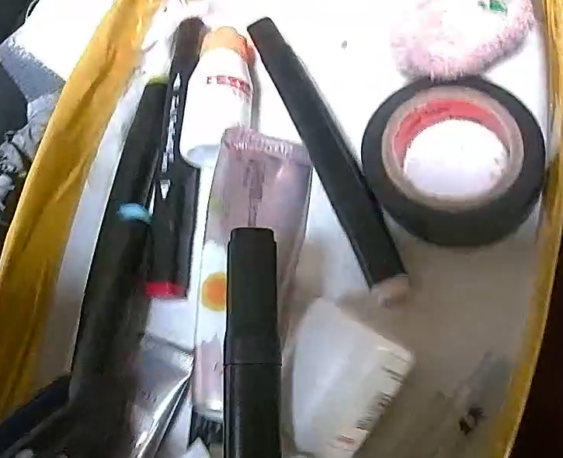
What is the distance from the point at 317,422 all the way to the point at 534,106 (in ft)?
0.422

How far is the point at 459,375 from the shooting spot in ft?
0.427

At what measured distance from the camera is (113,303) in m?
0.159

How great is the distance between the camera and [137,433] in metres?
0.157

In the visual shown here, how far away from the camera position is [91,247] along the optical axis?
196 mm

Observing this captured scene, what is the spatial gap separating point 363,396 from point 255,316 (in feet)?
0.145

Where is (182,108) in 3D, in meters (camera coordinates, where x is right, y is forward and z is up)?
(-0.040, 0.196, 0.052)

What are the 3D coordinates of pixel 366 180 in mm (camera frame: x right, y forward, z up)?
(28, 159, 17)

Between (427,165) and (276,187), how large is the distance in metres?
0.052

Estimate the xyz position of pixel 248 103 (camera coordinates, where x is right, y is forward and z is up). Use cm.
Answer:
(-1.2, 19.0, 5.1)

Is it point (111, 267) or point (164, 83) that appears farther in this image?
point (164, 83)

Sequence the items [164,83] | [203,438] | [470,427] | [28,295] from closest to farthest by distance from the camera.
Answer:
[470,427] < [203,438] < [28,295] < [164,83]

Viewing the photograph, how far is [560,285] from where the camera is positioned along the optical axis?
0.131m

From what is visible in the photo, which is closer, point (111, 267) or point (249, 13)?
point (111, 267)

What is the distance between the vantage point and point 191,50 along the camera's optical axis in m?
0.208

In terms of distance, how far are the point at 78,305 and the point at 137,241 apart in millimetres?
46

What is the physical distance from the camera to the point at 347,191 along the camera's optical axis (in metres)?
0.158

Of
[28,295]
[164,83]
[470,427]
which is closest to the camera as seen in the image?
[470,427]

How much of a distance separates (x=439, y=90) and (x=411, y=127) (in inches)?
0.68

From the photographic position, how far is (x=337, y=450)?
0.442 feet

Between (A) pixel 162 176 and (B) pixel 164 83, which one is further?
(B) pixel 164 83

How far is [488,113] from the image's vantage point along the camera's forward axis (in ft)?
0.481
